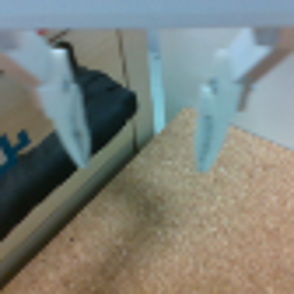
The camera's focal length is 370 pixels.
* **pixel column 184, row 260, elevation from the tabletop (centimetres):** 0.0
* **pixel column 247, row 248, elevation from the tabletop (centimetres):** 0.0
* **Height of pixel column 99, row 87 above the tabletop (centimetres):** 15.7
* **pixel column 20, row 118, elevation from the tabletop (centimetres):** 13.3
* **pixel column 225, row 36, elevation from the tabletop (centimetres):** 11.1
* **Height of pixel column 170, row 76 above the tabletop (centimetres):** 3.3
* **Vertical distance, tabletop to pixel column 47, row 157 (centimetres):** 14.8
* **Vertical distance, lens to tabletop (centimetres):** 33.4
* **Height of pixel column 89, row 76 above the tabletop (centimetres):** 15.7
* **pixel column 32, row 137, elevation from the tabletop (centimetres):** 10.9
